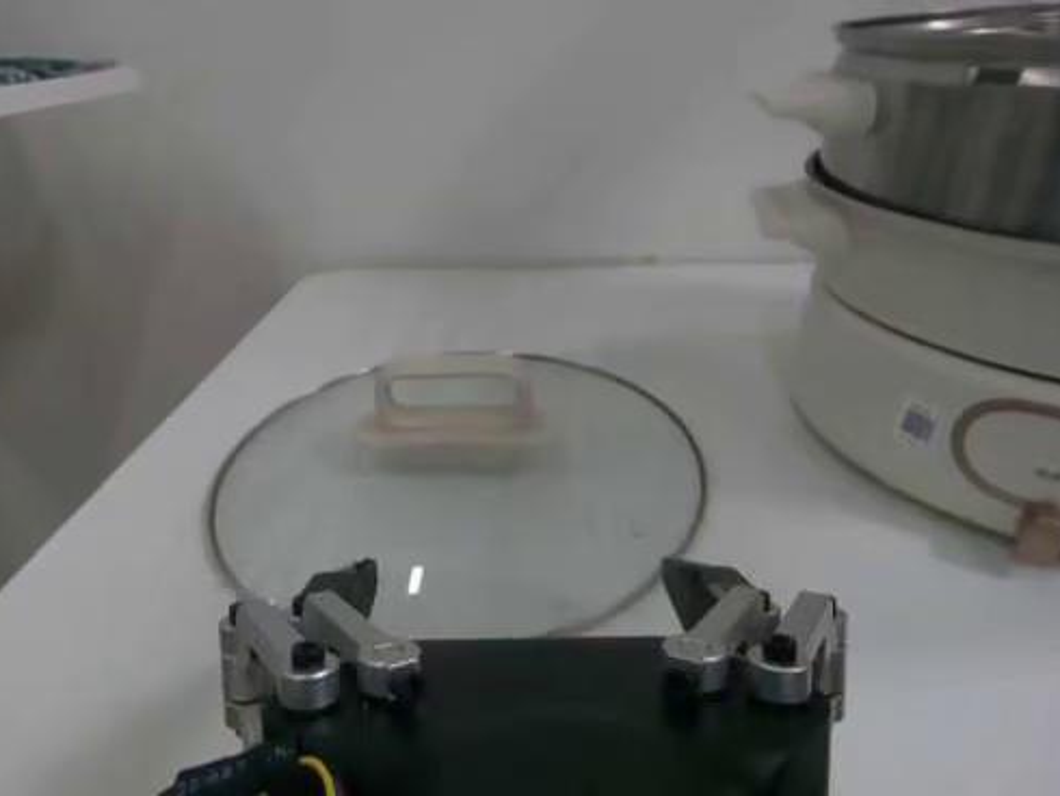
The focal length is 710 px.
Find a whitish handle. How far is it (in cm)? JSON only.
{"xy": [827, 100], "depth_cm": 33.6}
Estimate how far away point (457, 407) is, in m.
0.406
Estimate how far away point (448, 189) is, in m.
0.711
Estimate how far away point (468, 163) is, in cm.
69.7
